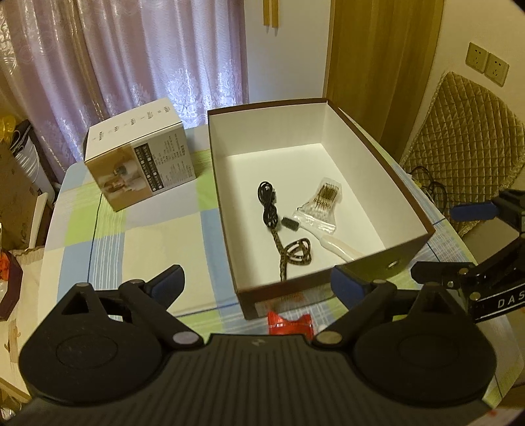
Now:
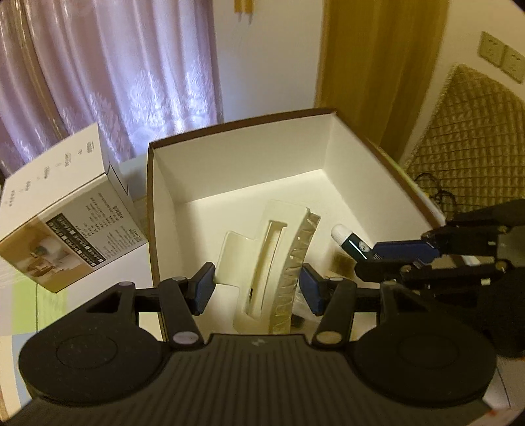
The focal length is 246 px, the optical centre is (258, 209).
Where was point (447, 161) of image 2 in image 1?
[437, 155]
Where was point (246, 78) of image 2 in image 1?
[270, 81]
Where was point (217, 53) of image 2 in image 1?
[247, 57]
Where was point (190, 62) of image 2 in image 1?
[222, 64]
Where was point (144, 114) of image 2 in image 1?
[179, 107]
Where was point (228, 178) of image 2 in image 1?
[254, 142]
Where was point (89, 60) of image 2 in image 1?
[133, 54]
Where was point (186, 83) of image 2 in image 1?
[219, 82]
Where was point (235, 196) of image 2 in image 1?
[258, 155]
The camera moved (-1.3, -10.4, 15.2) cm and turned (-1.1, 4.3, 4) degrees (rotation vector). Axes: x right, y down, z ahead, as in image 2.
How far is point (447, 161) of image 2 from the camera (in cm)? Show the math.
Same point in image 1: (437, 155)
Lens distortion: too large to triangulate
Depth by eye: about 60.9 cm
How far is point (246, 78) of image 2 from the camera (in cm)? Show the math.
Same point in image 1: (270, 81)
Lens distortion: too large to triangulate
Depth by eye: about 83.6 cm
